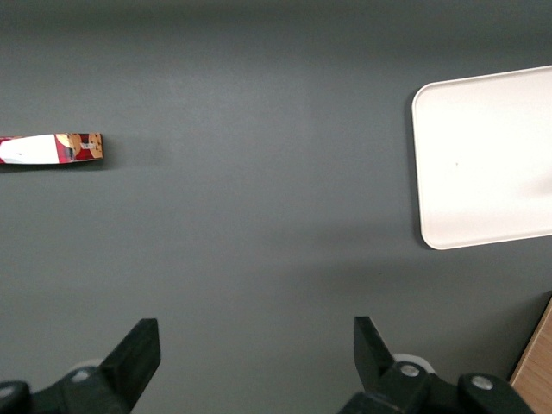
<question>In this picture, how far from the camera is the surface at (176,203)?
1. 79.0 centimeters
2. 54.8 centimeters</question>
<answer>2.</answer>
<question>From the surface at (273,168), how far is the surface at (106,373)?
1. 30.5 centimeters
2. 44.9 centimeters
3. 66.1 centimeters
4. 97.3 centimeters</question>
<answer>2.</answer>
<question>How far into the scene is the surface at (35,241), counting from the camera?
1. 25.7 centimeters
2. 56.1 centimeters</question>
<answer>2.</answer>
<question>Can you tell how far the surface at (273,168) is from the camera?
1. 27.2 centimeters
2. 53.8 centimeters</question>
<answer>2.</answer>
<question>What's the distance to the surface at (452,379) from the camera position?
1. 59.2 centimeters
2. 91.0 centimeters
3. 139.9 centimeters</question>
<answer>1.</answer>
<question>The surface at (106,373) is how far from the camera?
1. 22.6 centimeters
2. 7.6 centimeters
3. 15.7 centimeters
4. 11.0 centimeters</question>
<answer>4.</answer>
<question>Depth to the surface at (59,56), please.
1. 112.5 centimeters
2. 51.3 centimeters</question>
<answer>2.</answer>
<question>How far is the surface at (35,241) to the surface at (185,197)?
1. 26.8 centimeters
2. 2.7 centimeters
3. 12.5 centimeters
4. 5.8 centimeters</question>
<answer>1.</answer>
